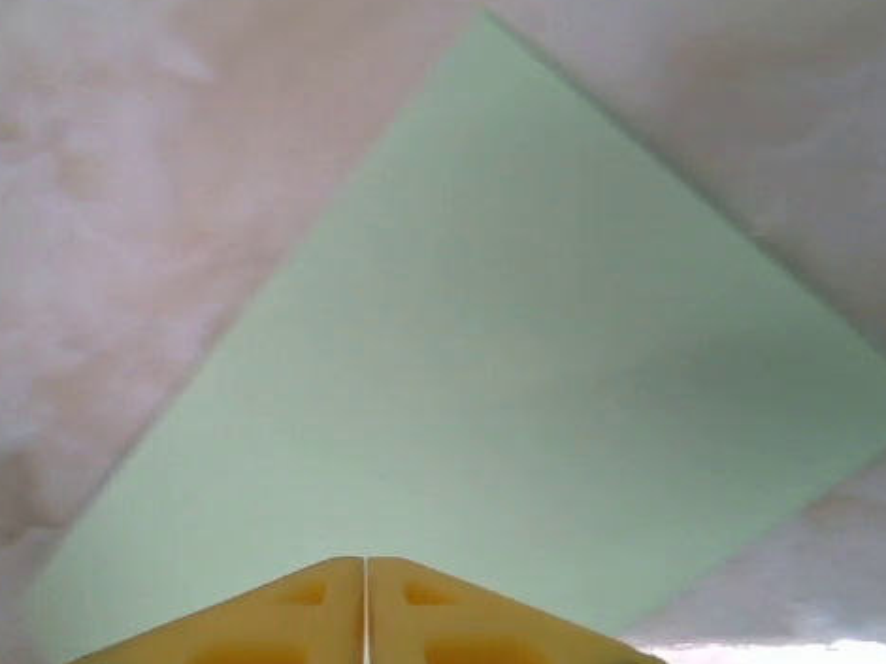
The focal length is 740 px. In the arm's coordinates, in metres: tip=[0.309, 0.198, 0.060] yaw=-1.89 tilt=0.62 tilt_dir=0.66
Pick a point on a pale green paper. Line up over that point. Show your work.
Pale green paper: at (521, 374)
Spot straight below the gripper: (513, 470)
Error right in the picture ≈ 0.001 m
Error up in the picture ≈ 0.018 m
Picture right, in the arm's axes = (cos(yaw), sin(yaw)) = (cos(-1.89), sin(-1.89)) = (-0.314, -0.949)
Picture up, in the arm's axes = (-sin(yaw), cos(yaw)) = (0.949, -0.314)
Move = error right · picture right + error up · picture up = 0.001 · (-0.314, -0.949) + 0.018 · (0.949, -0.314) = (0.017, -0.007) m
Goal = tip + move = (0.309, 0.198) + (0.017, -0.007) = (0.326, 0.191) m
Length of the move = √(0.017² + (-0.007)²) = 0.018 m
Lined up to begin with (within 0.02 m)? 0.018 < 0.02, so yes
